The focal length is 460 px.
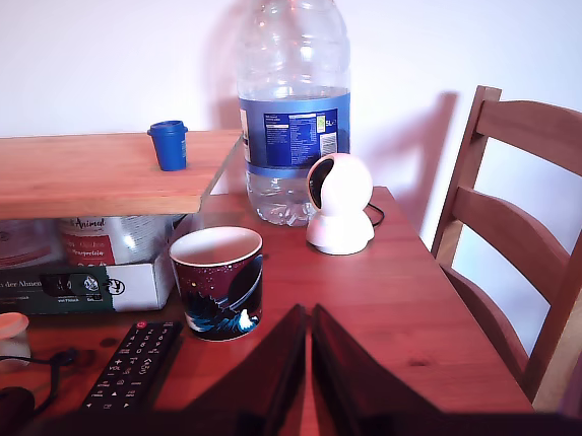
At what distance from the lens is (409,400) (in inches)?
3.18

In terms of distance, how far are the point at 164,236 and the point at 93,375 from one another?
0.157m

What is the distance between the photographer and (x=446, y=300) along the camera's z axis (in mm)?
482

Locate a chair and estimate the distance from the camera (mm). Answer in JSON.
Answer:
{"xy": [537, 240], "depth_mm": 570}

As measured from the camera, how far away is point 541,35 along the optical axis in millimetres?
754

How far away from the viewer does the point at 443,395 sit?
13.99 inches

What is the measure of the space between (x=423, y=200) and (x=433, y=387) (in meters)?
0.549

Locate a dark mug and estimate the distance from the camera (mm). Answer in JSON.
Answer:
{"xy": [217, 282], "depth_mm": 400}

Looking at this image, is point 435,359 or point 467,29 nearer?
point 435,359

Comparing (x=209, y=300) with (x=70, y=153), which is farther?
(x=70, y=153)

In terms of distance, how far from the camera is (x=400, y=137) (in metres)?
0.817

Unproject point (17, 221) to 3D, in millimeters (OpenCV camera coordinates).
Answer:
(-262, 3, 450)

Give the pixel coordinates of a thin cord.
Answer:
[54, 386]

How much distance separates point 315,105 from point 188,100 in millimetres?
275

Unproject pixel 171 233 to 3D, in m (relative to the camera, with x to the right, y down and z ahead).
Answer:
(-0.136, 0.018, 0.527)

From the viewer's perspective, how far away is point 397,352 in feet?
1.332

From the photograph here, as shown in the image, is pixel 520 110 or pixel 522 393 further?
pixel 520 110

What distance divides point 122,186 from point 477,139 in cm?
54.3

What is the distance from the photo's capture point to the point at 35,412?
0.352m

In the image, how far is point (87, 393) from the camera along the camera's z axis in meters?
0.373
